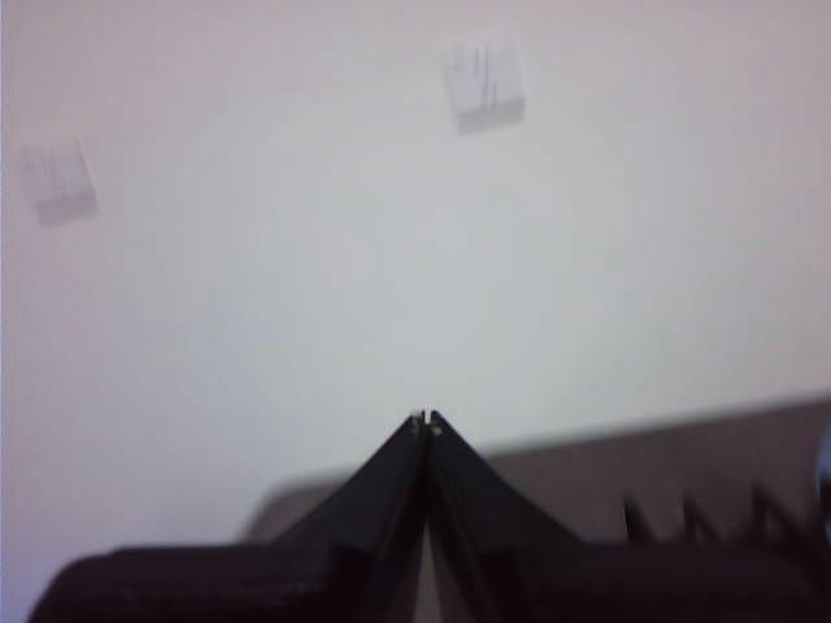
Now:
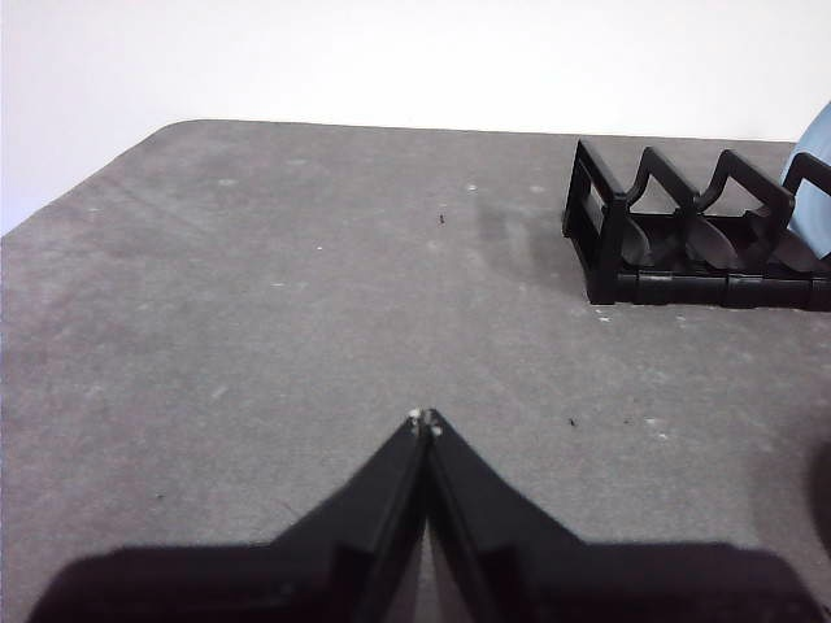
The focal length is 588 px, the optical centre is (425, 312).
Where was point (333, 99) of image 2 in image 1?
hidden
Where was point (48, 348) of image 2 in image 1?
out of view
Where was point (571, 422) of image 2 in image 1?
out of view
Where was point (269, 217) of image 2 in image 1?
out of view
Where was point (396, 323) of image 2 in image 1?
out of view
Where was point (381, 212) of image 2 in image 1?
hidden
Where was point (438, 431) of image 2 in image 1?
on the gripper
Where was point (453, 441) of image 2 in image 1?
on the gripper
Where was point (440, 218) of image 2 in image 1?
hidden
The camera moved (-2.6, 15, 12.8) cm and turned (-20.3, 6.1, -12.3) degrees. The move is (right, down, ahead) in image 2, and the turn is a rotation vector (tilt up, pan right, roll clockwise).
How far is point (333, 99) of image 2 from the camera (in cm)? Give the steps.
Match in image 1: hidden, so can't triangulate
Estimated depth ≈ 73.9 cm
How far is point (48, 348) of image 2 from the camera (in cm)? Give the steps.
Match in image 1: out of view, so can't triangulate
Estimated depth ≈ 34.3 cm
